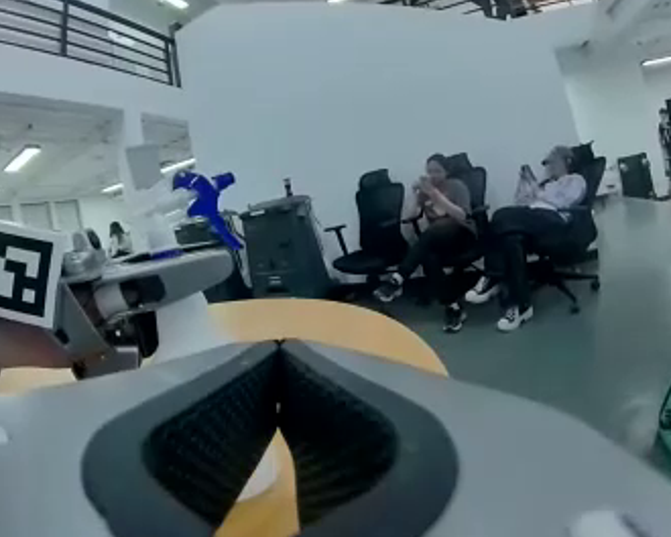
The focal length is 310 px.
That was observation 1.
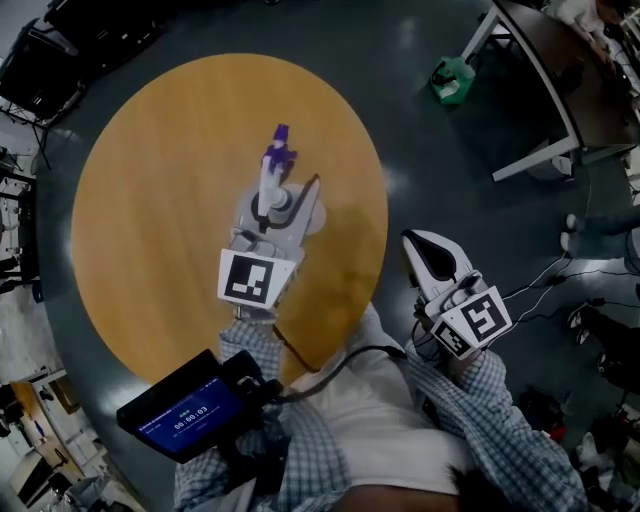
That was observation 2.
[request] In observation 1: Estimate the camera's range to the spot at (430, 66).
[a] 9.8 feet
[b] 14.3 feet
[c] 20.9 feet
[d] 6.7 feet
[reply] [d] 6.7 feet
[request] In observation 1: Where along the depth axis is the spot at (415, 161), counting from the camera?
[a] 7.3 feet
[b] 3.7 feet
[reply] [a] 7.3 feet
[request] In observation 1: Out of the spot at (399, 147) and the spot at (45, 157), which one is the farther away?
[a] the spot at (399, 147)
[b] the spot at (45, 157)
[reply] [b] the spot at (45, 157)
